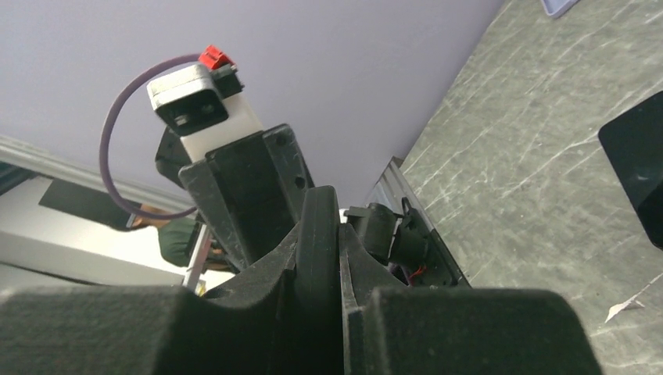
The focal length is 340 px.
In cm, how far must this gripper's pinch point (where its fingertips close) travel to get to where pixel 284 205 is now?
9.9

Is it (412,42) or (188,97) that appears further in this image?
(412,42)

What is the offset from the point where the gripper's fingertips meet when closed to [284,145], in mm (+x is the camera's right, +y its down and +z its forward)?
(-33, -47, 94)

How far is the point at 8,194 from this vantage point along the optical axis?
2.923 m

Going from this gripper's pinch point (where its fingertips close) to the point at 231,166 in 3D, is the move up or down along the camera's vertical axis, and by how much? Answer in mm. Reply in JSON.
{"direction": "up", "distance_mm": 32}

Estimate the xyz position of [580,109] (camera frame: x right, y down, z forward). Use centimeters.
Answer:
(29.5, -9.3, 40.8)

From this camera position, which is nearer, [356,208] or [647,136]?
[647,136]

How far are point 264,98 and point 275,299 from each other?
693mm

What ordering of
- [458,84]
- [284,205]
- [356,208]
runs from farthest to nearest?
[458,84] → [356,208] → [284,205]

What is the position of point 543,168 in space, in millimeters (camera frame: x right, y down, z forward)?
(261, -22, 426)

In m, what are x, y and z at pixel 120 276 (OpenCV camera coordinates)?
(-1.925, 0.799, 2.972)

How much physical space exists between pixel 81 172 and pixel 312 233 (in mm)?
820

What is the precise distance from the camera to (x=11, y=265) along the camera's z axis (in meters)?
2.791

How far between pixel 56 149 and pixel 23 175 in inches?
130.97

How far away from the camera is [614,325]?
0.301m

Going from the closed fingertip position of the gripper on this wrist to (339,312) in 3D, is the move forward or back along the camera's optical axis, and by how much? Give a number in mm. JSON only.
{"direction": "back", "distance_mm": 65}

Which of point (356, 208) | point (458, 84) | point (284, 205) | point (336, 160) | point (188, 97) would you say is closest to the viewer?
point (188, 97)

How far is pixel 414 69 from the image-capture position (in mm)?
720

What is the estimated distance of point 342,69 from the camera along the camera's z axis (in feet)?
2.315

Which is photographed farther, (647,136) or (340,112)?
(340,112)

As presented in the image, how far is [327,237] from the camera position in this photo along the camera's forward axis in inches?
4.22

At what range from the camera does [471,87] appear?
0.634 metres

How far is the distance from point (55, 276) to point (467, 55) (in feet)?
11.904

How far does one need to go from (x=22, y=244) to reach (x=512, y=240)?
3645mm

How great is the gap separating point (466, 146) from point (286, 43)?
0.397 m

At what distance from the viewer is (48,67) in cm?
63.9

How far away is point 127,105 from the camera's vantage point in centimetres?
68.3
